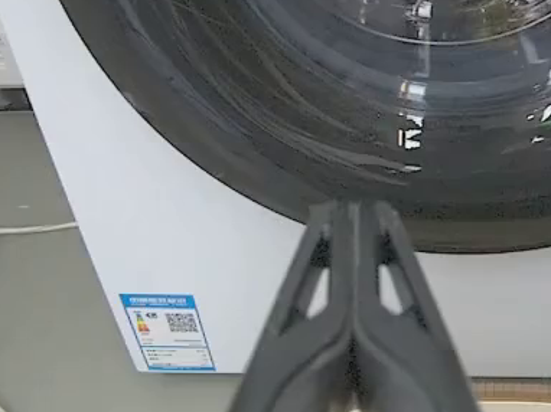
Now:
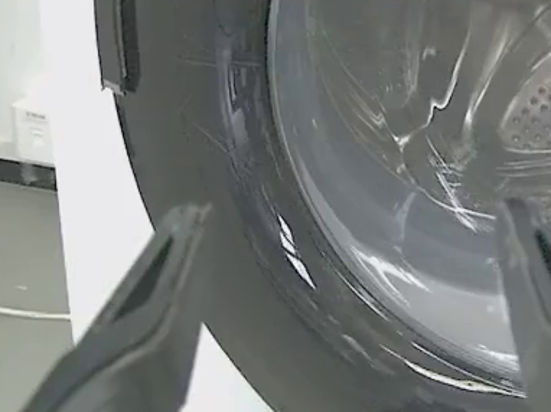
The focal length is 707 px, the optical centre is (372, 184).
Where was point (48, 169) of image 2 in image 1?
[17, 90]
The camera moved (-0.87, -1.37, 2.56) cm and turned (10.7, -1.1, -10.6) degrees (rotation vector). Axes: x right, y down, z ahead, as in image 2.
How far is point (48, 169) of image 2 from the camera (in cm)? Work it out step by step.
Same point in image 1: (17, 90)
Lens distortion: small
With the camera's turn undone = (17, 90) rotated by (-10.7, 1.1, 10.6) degrees = (50, 161)
Shift in y = 161 − 169 = -8 px, too small to triangulate
Estimated depth ≈ 116.1 cm
